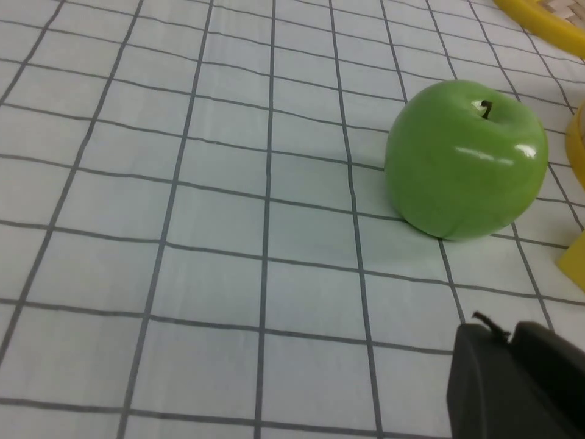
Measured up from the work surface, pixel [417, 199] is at 2.6 cm.
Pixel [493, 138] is 6.6 cm above the work surface.
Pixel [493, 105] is 6.6 cm above the work surface.
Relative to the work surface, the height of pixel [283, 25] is 0.0 cm.
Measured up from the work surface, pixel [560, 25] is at 1.5 cm.
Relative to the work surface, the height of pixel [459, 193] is 4.1 cm.
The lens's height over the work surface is 19.9 cm.
